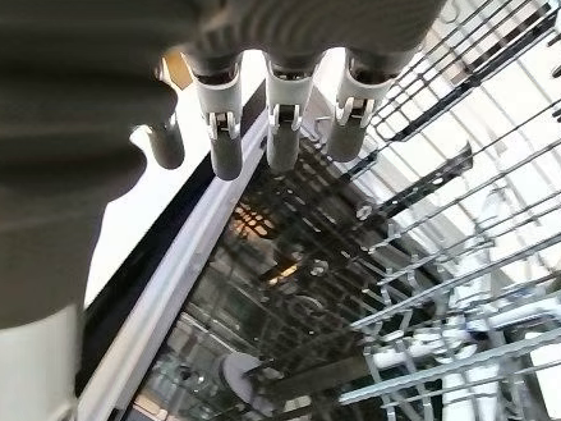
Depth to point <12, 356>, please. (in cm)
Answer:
5.6 cm
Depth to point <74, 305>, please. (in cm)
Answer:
6.1 cm
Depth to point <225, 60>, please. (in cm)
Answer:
12.8 cm
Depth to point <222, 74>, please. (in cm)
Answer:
14.2 cm
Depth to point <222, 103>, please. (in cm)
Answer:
16.0 cm
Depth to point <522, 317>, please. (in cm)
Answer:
31.2 cm
